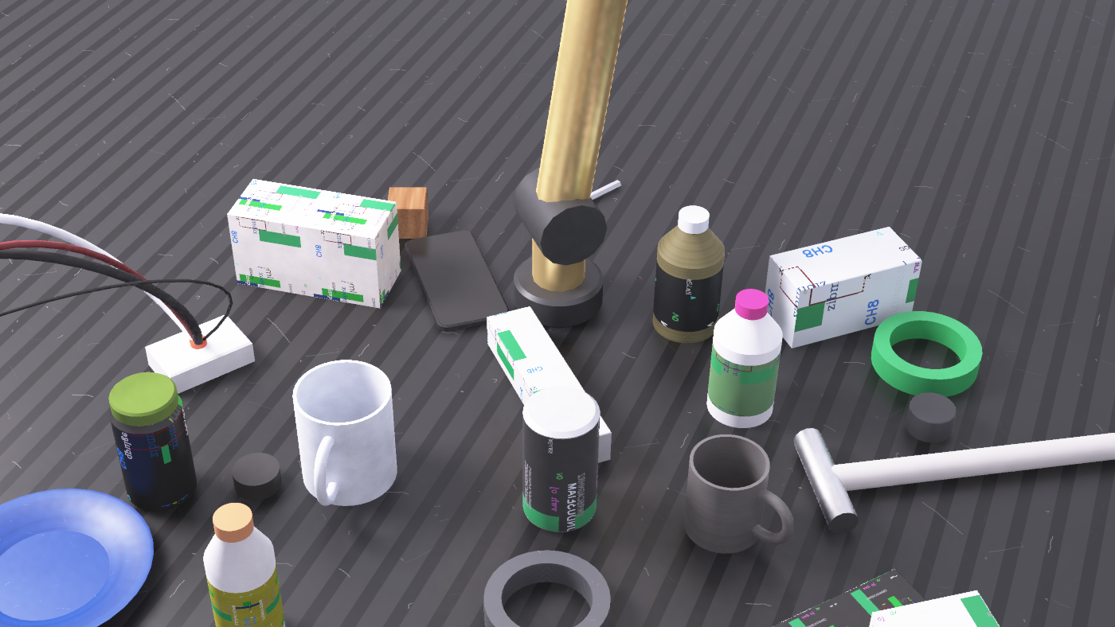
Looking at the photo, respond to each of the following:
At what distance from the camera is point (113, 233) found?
1.722 meters

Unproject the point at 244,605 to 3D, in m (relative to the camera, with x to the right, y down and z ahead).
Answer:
(-0.246, 0.230, 1.223)

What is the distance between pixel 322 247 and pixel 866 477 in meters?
0.592

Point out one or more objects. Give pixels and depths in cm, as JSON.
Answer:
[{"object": "bottle", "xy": [688, 278], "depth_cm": 153.6}]

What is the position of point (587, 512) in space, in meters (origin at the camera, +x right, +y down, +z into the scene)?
(0.026, 0.176, 1.376)

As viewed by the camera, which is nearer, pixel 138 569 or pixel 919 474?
pixel 138 569

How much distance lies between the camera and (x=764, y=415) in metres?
1.490

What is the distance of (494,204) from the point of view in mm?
1775

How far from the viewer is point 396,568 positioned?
134.6 cm

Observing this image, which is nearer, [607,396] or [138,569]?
[138,569]

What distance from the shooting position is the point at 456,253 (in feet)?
5.538

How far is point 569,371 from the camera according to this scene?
4.910 ft

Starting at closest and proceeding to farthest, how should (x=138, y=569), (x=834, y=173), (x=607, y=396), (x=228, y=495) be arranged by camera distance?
(x=138, y=569) < (x=228, y=495) < (x=607, y=396) < (x=834, y=173)

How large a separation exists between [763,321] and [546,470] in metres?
0.258

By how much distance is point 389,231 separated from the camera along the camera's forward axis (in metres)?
1.610

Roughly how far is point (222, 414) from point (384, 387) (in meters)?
0.194

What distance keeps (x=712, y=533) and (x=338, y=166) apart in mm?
719

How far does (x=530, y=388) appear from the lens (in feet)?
4.849
